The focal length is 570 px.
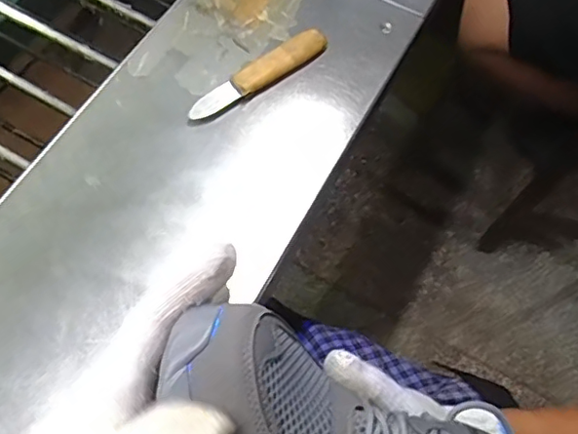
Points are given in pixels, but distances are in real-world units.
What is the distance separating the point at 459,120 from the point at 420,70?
0.550ft

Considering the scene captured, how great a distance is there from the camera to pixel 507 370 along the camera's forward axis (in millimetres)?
1206

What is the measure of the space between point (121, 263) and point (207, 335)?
0.23 m

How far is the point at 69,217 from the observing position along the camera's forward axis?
49.5cm

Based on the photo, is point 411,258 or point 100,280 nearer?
point 100,280

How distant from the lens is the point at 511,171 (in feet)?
4.70

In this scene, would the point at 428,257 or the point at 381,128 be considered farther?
the point at 381,128

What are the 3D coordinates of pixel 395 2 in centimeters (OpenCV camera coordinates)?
(11.7, -23.6, 62.9)

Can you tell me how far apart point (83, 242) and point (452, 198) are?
42.84 inches

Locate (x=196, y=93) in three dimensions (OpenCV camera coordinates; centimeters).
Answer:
(-9.0, -12.1, 55.9)

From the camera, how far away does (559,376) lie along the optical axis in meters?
1.21

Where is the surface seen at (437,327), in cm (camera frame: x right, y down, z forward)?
(31.8, 23.6, 123.5)

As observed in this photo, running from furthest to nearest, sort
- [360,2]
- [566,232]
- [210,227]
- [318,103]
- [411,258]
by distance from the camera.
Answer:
[411,258], [566,232], [360,2], [318,103], [210,227]

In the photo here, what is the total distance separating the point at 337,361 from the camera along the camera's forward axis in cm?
33.8

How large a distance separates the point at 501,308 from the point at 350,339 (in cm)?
77.6

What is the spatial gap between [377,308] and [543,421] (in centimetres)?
83.3

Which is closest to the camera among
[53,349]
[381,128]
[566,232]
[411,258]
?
[53,349]

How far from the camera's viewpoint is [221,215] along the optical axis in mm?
504

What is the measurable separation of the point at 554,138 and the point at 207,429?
980 mm

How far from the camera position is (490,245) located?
131.7 centimetres

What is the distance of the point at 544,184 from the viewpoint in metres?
1.14

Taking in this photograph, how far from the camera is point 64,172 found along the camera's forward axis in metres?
0.51

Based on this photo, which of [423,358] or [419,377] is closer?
[419,377]
